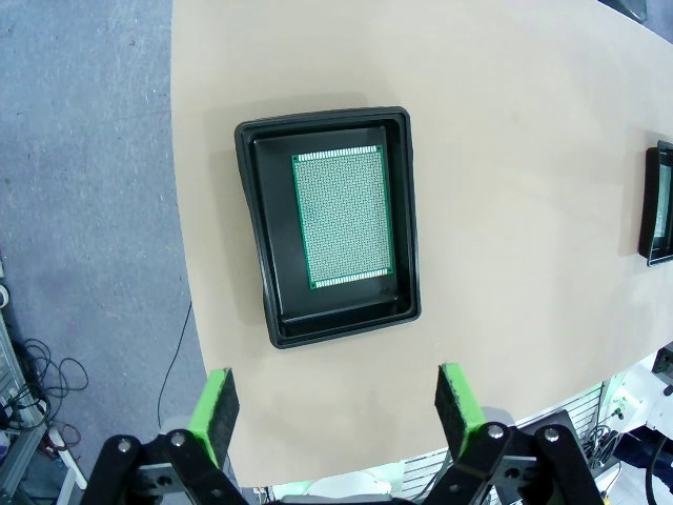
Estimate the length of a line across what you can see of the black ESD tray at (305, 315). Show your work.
Physical size ≈ 13.2 cm
Edge pixels: (255, 236), (414, 214)
Apparent size = √((414 - 255)² + (236 - 214)²) = 161 px
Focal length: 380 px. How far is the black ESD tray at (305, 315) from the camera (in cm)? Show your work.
Distance from the camera = focal length · physical size / apparent size = 380 · 13.2 / 161 = 31.2 cm
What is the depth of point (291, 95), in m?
0.294
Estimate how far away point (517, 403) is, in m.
0.462
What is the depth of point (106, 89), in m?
0.940
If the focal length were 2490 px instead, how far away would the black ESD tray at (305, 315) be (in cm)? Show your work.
Distance from the camera = focal length · physical size / apparent size = 2490 · 13.2 / 161 = 204.1 cm
